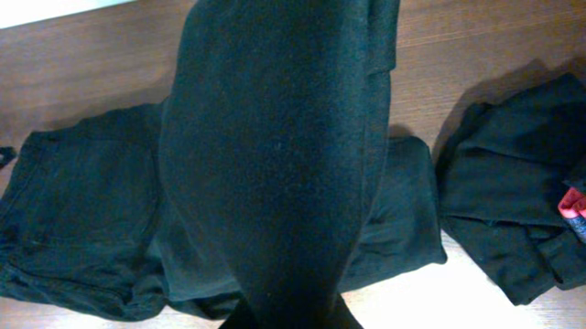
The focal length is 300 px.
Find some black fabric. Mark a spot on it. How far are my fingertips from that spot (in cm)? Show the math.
Where the fingertips would meet: pixel (289, 272), depth ≈ 9.5 cm
Black fabric: pixel (511, 154), depth ≈ 32.7 cm
Ahead = object depth − fingertip depth = 32.7 − 9.5 = 23.2 cm
Right of the fingertips ≈ 24.6 cm
Down from the fingertips ≈ -4.4 cm
Straight-line distance = √(ahead² + right² + down²) = √(23.2² + 24.6² + (-4.4)²) = 34.1 cm
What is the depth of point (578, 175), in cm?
27.9
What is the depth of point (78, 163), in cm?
42.3
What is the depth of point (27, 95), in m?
0.496
